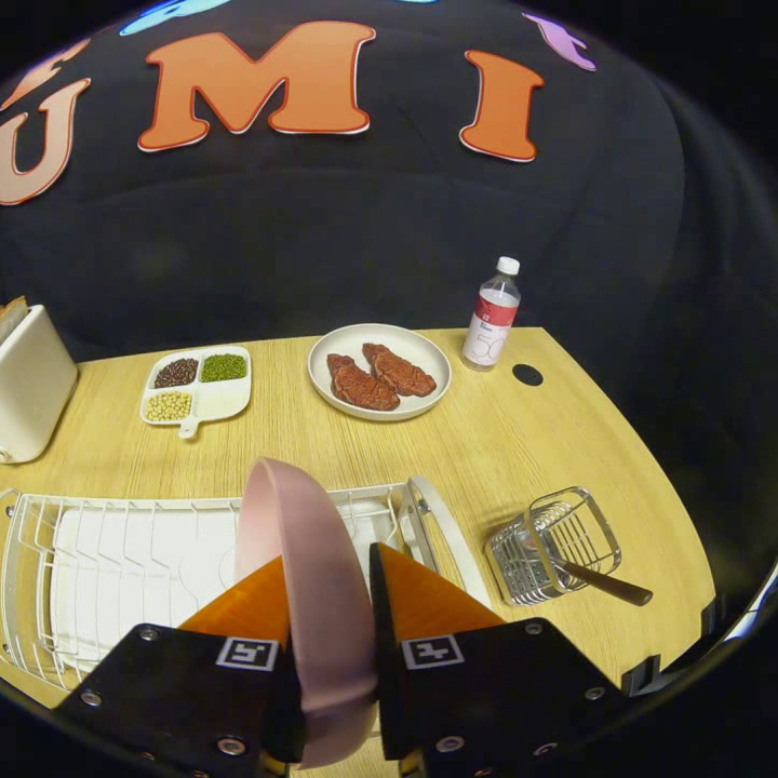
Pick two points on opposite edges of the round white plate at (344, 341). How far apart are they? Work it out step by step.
Physical size ≈ 20.1 cm
Edges: (309, 360), (448, 383)
Size in the image = sqrt((448 - 309)^2 + (383 - 360)^2) = 141 px
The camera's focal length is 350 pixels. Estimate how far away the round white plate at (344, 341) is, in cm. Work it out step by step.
Distance from the camera = focal length * physical size / size in the image = 350 * 20.1 / 141 = 49.9 cm
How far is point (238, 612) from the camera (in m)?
0.085
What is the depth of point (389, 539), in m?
0.303
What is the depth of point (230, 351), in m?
0.533
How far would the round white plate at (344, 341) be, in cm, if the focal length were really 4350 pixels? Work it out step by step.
Distance from the camera = focal length * physical size / size in the image = 4350 * 20.1 / 141 = 620.1 cm
